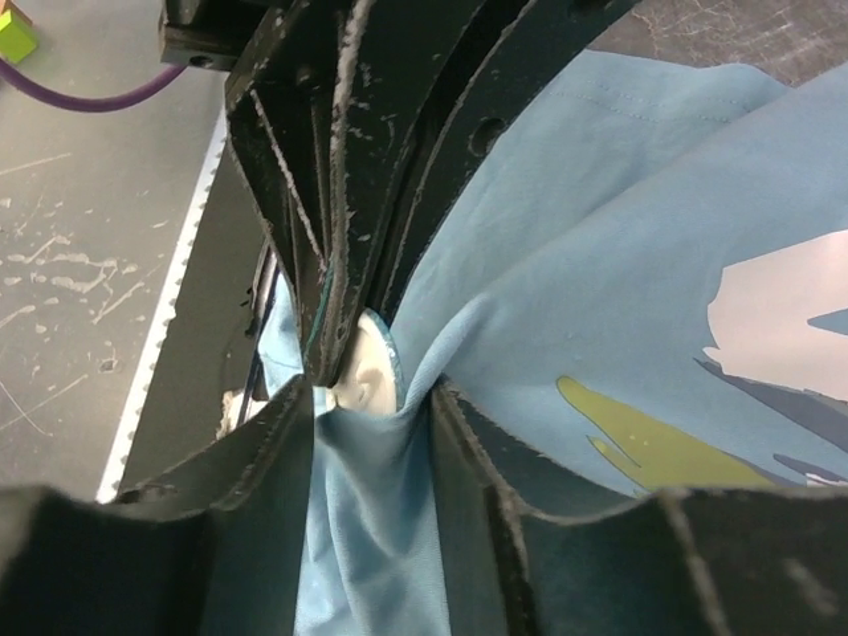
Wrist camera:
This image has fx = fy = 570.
**am I lined up on the light blue T-shirt at (673, 301) to within 2 inches
(yes/no)**
no

**Going 3 inches along the direction the fingers point: short of the light blue T-shirt at (673, 301) still? (yes/no)**
no

